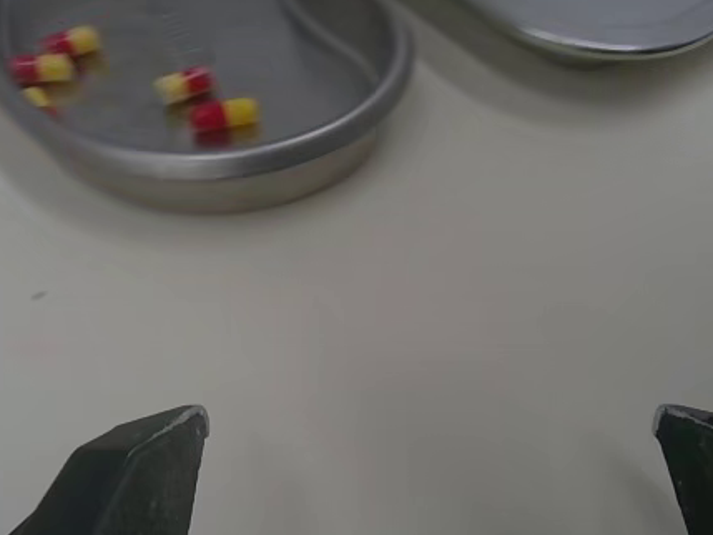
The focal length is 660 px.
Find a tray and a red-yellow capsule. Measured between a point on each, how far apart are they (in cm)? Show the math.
Tray: pixel (296, 39), depth ≈ 19.2 cm
Red-yellow capsule: pixel (215, 115), depth ≈ 17.1 cm
Gap in the image plane ≈ 3.6 cm
Depth gap = 19.2 - 17.1 = 2.1 cm
Distance = sqrt(gap in the image plane^2 + depth gap^2) = sqrt(3.6^2 + 2.1^2) = 4.2 cm
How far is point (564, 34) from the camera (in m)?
0.180
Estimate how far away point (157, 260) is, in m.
0.152
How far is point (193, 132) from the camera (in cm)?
17.1
